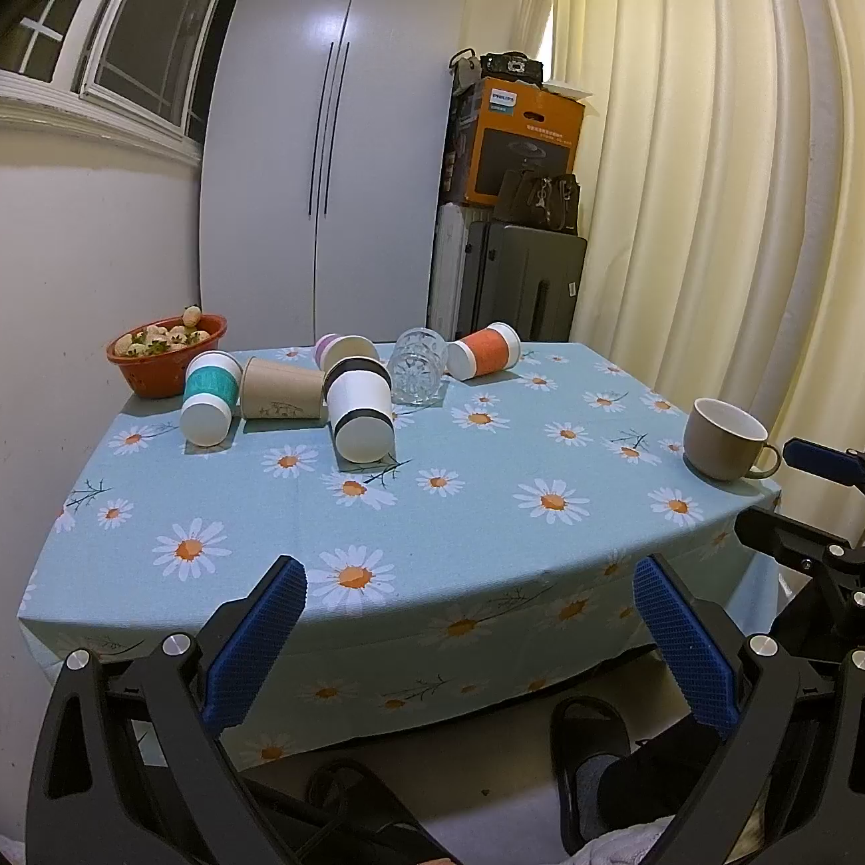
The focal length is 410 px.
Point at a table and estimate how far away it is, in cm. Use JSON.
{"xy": [537, 533], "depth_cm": 32.2}
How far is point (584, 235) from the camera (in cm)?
134.9
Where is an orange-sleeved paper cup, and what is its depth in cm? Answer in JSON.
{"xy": [486, 352], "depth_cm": 54.9}
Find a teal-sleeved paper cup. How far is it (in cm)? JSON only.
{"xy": [208, 400], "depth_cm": 33.8}
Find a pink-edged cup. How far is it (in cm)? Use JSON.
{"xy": [345, 346], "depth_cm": 45.9}
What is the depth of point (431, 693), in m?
0.335
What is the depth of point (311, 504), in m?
0.317
